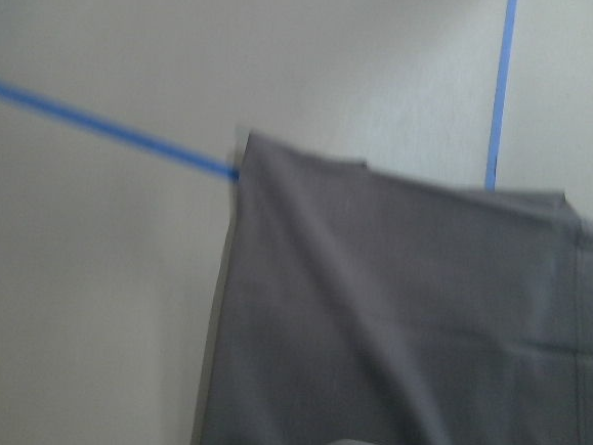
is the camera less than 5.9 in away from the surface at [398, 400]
no
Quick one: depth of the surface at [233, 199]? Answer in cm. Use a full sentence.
Looking through the camera, the surface at [233, 199] is about 33.3 cm away.
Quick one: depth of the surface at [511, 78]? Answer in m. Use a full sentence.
Along the camera's viewing axis, the surface at [511, 78] is 0.435 m out.
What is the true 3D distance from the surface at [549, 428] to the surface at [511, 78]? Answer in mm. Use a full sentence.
distance from the surface at [549, 428] to the surface at [511, 78] is roughly 301 mm
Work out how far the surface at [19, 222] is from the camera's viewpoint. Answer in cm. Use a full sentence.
From the viewpoint of this photo, the surface at [19, 222] is 29.4 cm away.
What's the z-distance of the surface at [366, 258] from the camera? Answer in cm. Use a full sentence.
The depth of the surface at [366, 258] is 35.0 cm.
